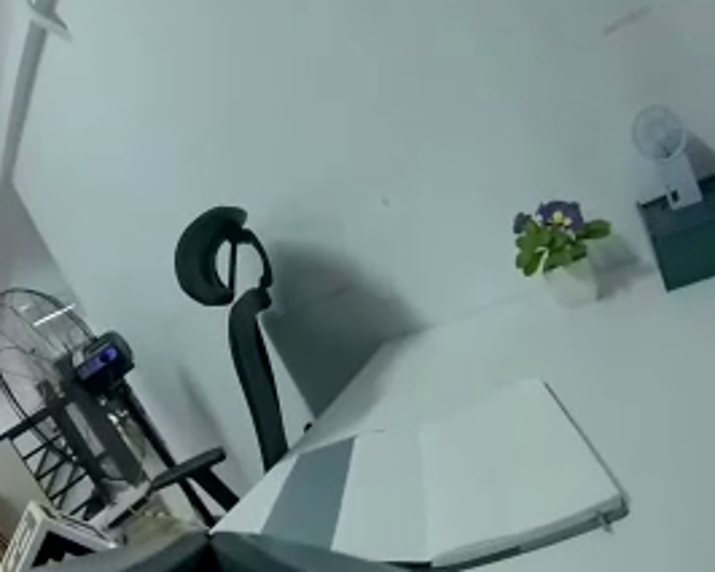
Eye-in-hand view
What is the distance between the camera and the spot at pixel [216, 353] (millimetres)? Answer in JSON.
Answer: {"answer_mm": 1207}
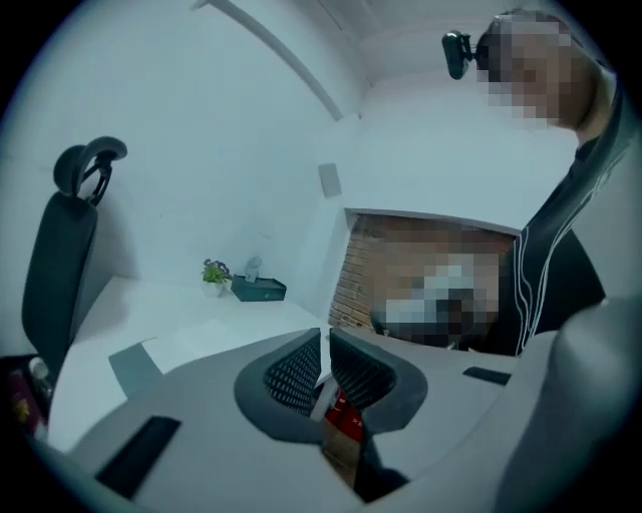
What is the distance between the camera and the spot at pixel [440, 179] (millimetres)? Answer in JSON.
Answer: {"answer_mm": 648}
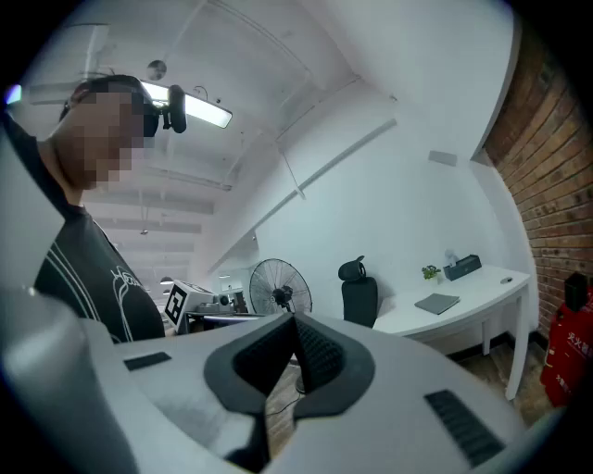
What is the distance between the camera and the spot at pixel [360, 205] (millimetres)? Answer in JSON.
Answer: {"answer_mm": 1150}
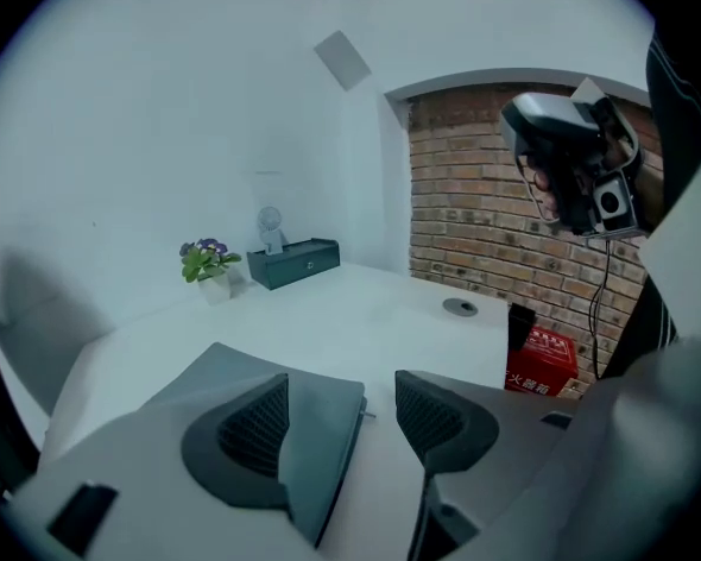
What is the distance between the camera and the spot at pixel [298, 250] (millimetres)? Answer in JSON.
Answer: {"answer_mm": 487}
